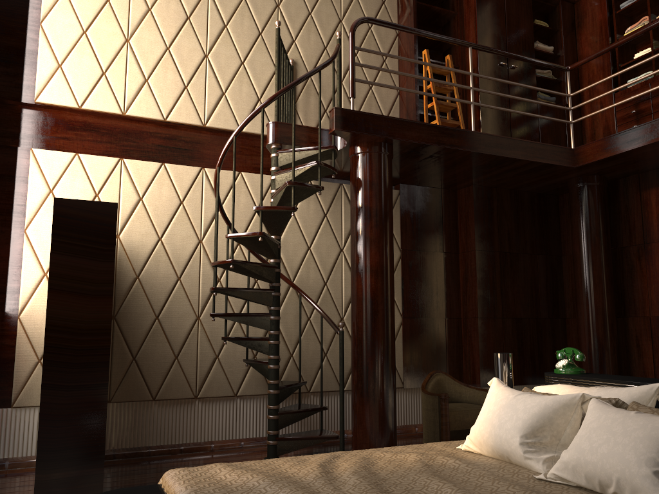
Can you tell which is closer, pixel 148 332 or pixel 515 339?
pixel 148 332

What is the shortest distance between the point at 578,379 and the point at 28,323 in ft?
11.2

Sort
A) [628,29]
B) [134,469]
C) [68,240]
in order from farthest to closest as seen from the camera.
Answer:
[628,29]
[134,469]
[68,240]

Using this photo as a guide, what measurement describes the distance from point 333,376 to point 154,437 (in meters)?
1.46

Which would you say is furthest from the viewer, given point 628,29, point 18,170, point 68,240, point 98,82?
point 628,29

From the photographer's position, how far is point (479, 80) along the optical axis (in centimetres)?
521

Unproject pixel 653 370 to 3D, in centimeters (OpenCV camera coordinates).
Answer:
(265, 101, 467)

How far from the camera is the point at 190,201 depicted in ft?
14.5

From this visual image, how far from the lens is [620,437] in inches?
67.6

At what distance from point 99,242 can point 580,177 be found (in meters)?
3.99

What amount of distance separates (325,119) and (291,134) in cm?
92

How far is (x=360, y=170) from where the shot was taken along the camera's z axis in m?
4.06

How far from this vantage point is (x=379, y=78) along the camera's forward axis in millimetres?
5279

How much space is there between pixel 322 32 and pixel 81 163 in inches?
93.4

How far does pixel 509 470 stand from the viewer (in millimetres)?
2038

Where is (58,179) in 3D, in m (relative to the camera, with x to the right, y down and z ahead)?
(-1.92, -0.48, 4.05)

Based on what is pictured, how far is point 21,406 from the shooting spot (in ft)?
12.3

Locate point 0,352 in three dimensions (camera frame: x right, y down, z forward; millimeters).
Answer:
(-2176, 701, 3780)

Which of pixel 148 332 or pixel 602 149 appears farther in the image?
pixel 602 149

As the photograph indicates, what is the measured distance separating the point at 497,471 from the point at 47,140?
3.71 meters

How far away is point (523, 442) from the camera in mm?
2049

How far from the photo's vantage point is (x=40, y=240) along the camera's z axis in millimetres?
3935
